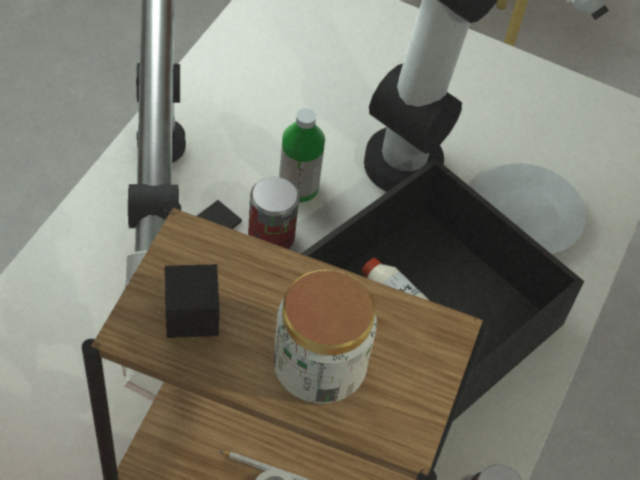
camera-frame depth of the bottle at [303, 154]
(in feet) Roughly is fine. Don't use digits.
six feet

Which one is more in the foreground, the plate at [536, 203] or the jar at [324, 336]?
the jar

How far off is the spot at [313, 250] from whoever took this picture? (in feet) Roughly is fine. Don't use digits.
five feet

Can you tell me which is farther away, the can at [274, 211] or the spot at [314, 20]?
the spot at [314, 20]

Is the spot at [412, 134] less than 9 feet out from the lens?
yep

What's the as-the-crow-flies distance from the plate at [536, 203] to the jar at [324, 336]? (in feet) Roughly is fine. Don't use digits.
three feet

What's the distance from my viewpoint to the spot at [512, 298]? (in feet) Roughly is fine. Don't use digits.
six feet

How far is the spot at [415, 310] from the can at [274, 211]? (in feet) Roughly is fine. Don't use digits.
two feet

